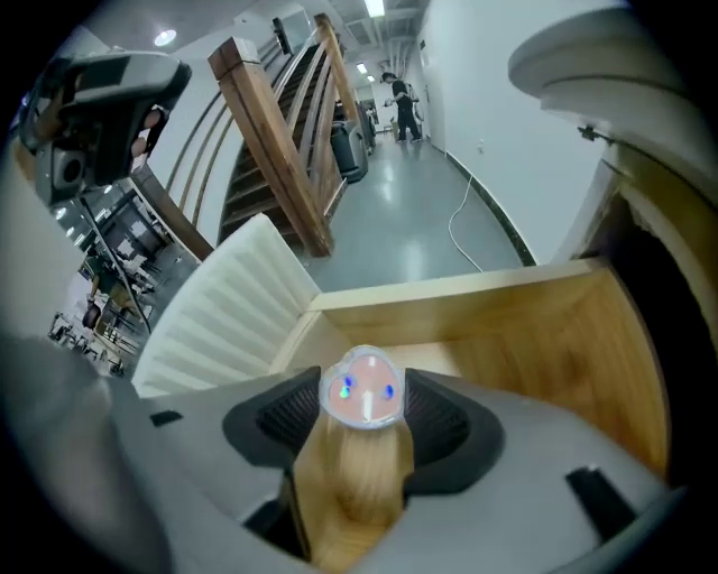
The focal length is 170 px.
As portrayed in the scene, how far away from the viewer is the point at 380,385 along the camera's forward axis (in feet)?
0.313

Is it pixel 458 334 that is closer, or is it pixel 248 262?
pixel 248 262

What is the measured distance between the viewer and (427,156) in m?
2.131

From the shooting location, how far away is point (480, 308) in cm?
11.7

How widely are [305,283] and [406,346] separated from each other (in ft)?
0.426

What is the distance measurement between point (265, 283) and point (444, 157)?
2956 mm

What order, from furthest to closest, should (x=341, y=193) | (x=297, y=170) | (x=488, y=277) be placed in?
(x=341, y=193) → (x=297, y=170) → (x=488, y=277)

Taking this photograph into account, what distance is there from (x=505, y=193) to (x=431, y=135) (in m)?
2.784

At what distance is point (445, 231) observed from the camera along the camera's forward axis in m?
1.064

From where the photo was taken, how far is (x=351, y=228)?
1.359m

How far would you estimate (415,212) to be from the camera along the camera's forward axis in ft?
4.222

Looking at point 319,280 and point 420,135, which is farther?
point 420,135

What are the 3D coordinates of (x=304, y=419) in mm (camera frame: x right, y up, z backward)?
(-32, -70, -73)

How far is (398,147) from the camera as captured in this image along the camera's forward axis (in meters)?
2.785

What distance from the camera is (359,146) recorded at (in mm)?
1814

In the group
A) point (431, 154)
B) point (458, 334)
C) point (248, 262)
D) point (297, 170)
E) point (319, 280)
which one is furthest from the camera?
point (431, 154)

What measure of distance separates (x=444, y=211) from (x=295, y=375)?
1.465m

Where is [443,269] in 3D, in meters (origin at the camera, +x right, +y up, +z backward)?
(0.440, 0.096, -0.888)

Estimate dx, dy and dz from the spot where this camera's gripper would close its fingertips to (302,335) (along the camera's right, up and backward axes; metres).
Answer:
(-0.037, 0.018, -0.007)

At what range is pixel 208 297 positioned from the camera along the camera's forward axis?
0.217ft

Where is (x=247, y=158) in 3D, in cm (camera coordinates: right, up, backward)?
(-141.4, 155.1, -150.7)

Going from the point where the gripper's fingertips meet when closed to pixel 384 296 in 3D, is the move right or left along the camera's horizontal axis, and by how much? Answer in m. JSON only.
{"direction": "right", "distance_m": 0.021}

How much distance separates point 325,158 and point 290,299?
175.7cm

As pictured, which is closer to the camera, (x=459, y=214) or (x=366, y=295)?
(x=366, y=295)

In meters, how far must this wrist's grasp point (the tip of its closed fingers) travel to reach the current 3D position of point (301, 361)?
0.039

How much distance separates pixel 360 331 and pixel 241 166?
2554 millimetres

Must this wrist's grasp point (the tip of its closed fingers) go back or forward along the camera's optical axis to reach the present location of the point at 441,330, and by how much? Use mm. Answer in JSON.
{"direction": "forward", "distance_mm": 41}
